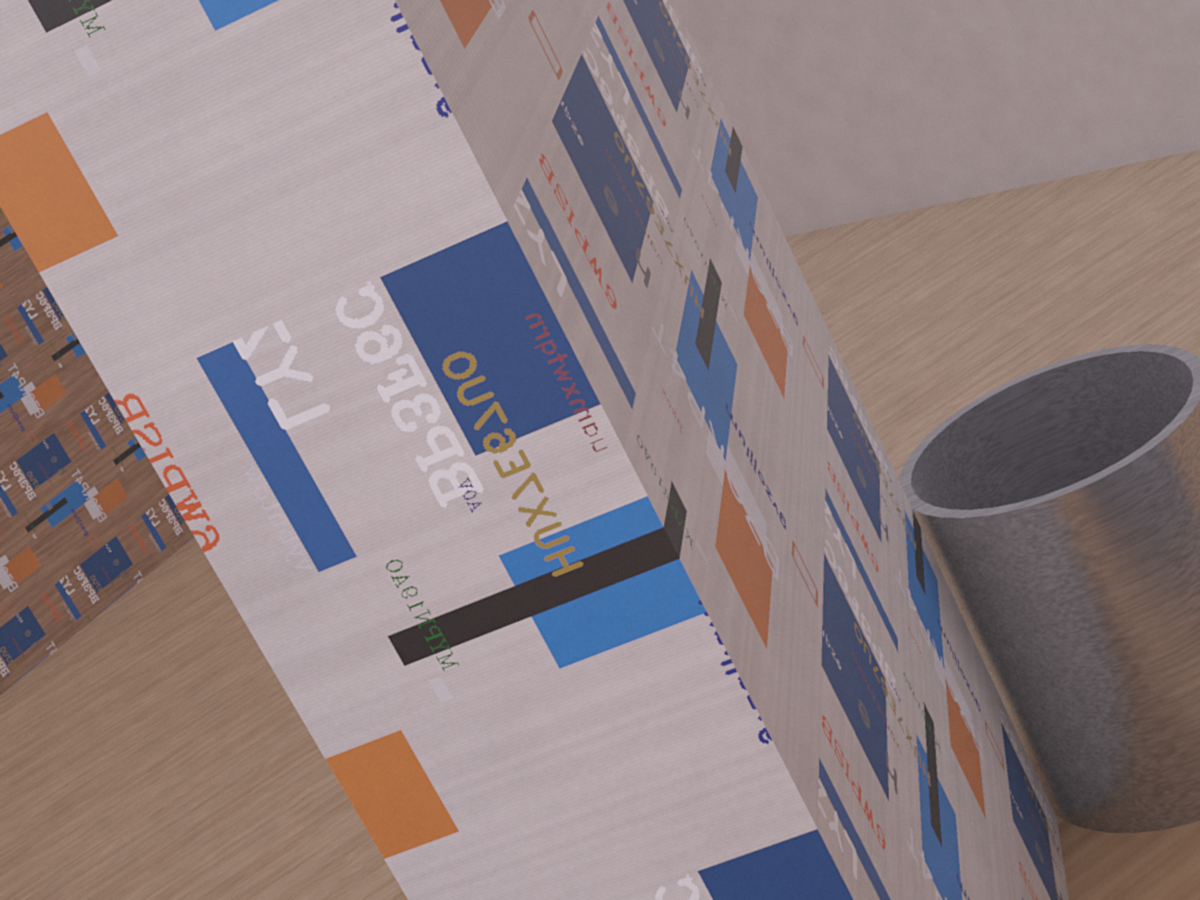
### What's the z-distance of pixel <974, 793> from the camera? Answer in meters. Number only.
0.428

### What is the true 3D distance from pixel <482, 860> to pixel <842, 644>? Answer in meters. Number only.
0.081

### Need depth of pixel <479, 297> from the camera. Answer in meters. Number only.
0.280

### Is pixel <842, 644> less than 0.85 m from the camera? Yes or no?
yes

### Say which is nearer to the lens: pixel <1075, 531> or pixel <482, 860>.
pixel <482, 860>

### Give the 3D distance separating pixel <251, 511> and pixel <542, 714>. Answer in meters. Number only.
0.046

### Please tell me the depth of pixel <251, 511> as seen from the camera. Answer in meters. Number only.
0.295

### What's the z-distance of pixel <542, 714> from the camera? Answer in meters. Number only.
0.302

